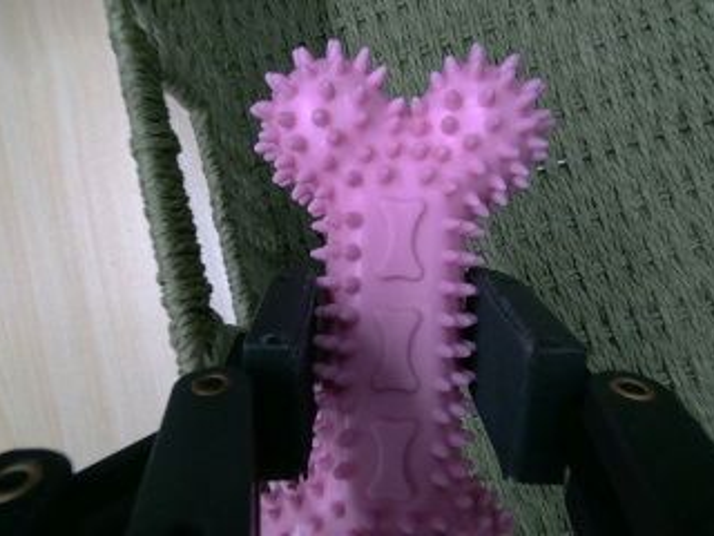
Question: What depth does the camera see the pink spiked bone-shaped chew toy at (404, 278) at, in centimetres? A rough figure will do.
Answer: 8

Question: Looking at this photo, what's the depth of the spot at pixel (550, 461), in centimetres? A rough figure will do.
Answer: 7

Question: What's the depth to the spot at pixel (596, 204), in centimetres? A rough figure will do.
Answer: 22

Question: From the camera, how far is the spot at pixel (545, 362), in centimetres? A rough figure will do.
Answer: 7

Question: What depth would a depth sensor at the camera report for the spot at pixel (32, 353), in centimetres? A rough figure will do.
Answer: 26

